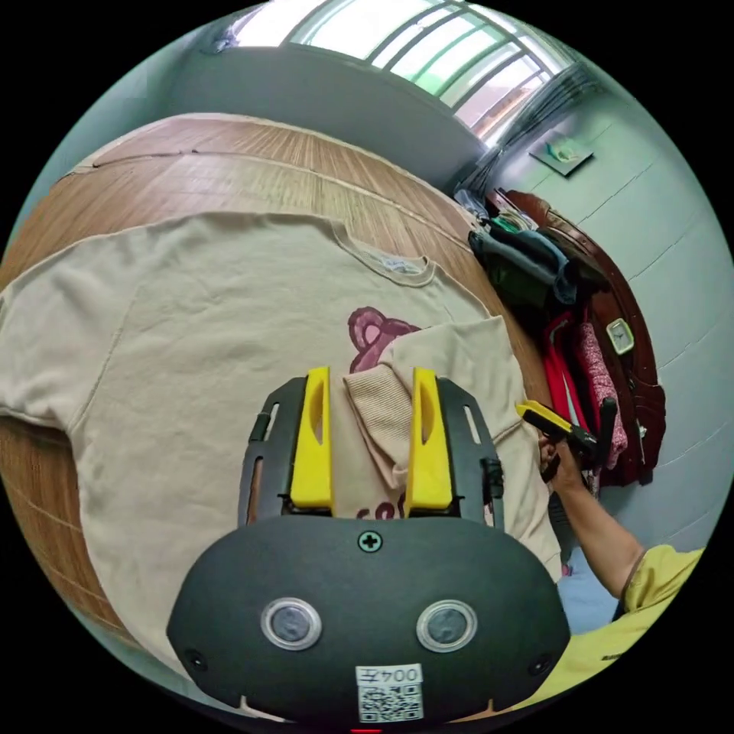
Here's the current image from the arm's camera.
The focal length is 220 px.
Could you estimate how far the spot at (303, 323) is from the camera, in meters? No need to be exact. 0.23 m
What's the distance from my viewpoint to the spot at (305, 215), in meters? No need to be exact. 0.28 m
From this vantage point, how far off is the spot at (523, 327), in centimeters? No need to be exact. 72 cm
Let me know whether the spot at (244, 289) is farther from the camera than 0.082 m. yes
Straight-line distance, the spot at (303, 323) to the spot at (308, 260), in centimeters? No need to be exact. 11 cm
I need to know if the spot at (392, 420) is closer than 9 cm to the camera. no
